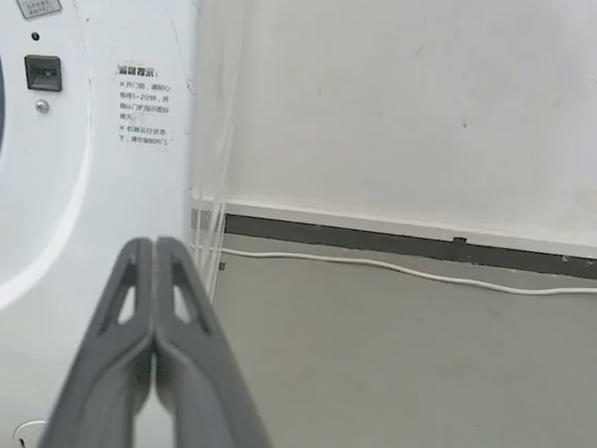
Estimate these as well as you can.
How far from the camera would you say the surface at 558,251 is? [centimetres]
98.6
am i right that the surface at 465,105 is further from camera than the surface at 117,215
yes
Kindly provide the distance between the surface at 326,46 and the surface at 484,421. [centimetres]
54.5
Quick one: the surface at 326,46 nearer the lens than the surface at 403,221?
yes
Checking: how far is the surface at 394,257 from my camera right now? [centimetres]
98.4
